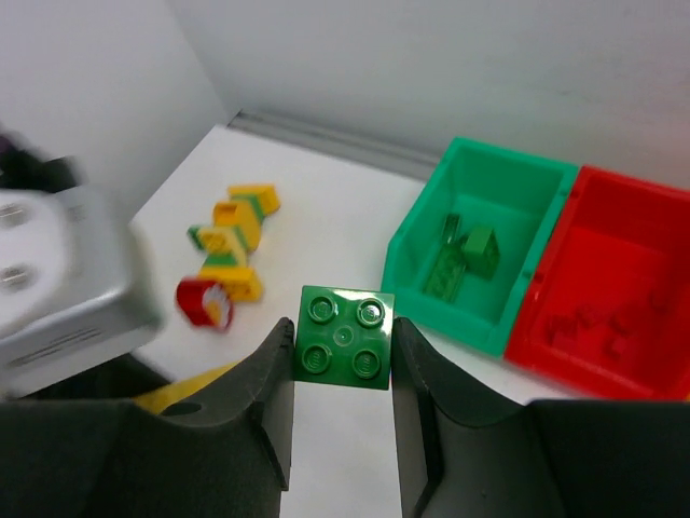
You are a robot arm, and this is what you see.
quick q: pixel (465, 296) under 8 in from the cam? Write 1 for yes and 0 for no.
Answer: 0
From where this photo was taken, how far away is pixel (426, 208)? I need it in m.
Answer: 0.400 m
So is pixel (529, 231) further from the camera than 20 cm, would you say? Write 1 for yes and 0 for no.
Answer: 1
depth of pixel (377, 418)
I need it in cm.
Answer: 37.9 cm
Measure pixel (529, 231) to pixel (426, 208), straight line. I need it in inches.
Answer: 4.8 in
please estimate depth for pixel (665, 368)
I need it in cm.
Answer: 31.2 cm
